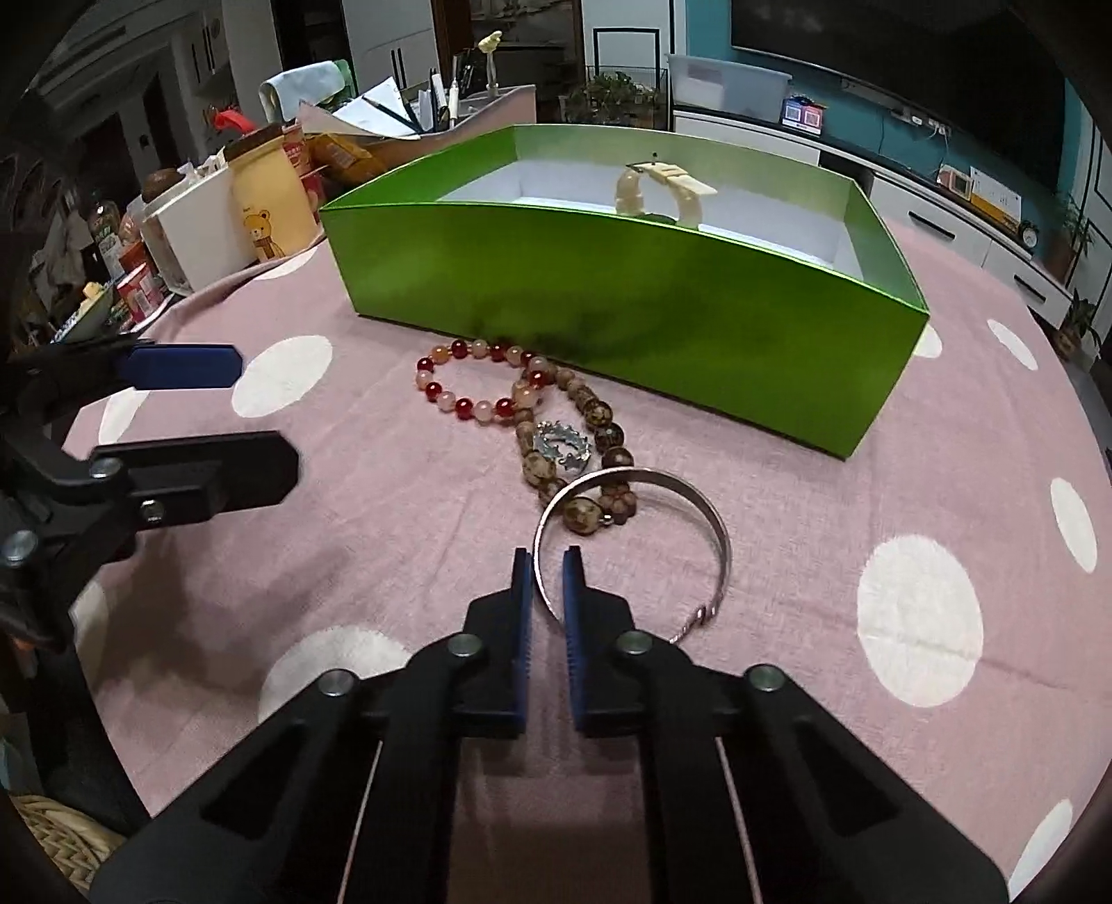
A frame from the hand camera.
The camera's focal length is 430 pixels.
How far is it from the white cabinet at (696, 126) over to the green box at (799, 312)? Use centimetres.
They're about 176.7 centimeters apart.
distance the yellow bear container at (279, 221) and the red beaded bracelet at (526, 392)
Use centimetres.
It's about 34.1 centimeters.
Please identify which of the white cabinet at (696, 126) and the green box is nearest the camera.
The nearer one is the green box.
